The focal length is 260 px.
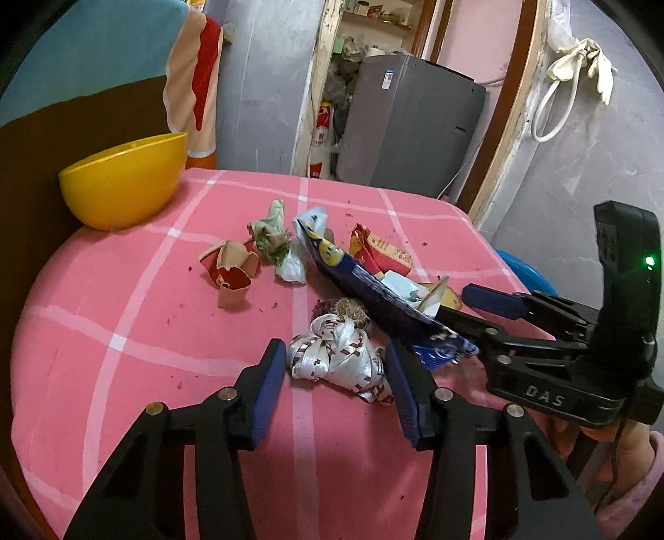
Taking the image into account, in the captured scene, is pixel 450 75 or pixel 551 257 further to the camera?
pixel 450 75

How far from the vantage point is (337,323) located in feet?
0.39

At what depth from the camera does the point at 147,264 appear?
0.14 metres

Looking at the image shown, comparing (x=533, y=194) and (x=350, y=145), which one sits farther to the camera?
(x=350, y=145)

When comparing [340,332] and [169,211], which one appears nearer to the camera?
[340,332]

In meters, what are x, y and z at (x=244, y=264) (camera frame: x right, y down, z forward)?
(-0.056, -0.010, 0.153)

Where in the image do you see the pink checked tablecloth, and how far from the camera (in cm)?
[145,312], 12.1 cm

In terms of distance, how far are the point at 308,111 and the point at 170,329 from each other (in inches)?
25.13

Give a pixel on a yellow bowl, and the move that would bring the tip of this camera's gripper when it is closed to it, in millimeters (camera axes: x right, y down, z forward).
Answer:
(125, 183), offset (-155, -107, 2)

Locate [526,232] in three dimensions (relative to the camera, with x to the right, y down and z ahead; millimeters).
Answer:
(749, -183, 764)

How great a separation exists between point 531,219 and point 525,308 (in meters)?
0.88

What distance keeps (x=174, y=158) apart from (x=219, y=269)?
0.398 feet

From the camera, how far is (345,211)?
0.896 feet

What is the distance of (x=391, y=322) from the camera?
13.9cm

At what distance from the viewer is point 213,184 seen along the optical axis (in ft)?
0.80

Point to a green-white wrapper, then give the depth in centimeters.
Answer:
(274, 237), 16.8 centimeters

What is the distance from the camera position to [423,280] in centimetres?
21.0

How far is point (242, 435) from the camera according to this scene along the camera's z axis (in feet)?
0.20

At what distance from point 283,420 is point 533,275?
22.72 inches

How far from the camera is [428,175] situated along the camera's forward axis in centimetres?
114.0
